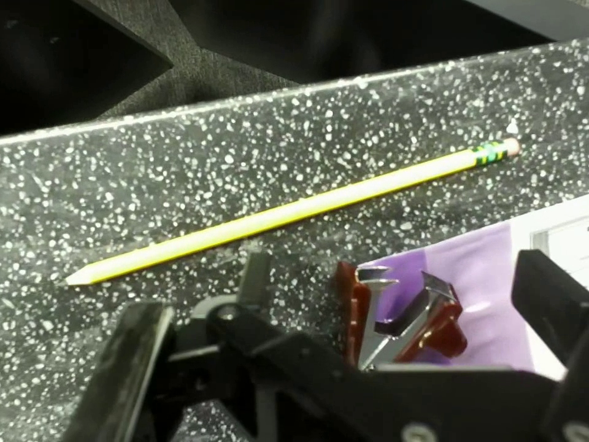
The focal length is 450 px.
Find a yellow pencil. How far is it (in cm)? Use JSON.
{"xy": [289, 211], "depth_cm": 18.0}
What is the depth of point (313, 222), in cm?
18.8
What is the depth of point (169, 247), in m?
0.18
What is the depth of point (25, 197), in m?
0.17
